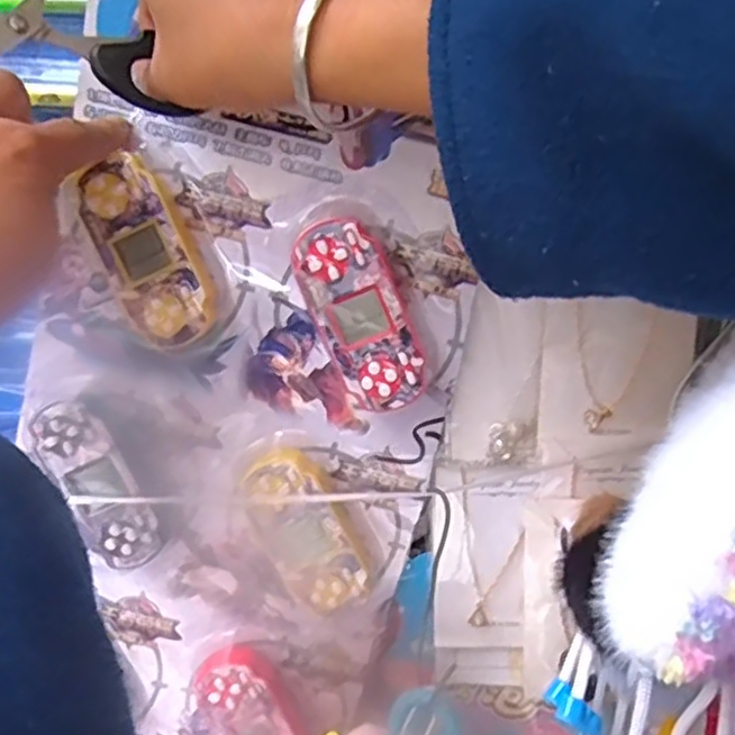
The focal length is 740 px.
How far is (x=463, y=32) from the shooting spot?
0.693 ft

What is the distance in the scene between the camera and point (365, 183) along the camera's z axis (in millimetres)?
328

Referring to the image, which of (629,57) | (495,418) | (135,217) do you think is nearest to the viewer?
(629,57)

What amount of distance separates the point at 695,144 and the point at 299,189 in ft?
0.615

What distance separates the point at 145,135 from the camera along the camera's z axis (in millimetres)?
338

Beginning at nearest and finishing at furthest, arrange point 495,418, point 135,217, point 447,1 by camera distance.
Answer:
point 447,1
point 135,217
point 495,418

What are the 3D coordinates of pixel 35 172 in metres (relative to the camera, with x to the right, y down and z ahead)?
(-0.114, -0.067, 0.254)

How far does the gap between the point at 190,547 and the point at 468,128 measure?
261 mm

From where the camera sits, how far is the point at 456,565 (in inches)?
15.00

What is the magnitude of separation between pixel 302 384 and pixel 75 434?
0.357ft

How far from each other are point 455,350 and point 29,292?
184 mm

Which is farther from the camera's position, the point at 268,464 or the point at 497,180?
the point at 268,464

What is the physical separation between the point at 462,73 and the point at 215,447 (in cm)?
22.2

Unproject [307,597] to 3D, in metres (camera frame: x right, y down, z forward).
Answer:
(-0.029, 0.112, 0.361)

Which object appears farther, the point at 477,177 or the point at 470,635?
the point at 470,635

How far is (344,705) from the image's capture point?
401 mm

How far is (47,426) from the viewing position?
0.349 m

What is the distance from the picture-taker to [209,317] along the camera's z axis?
332mm

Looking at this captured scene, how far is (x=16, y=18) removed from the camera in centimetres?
26.4

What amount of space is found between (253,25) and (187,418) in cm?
18.8

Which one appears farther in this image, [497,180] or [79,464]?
[79,464]

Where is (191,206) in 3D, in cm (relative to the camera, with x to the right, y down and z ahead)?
(-8.1, -7.4, 34.2)

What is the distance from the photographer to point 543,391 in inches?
13.88
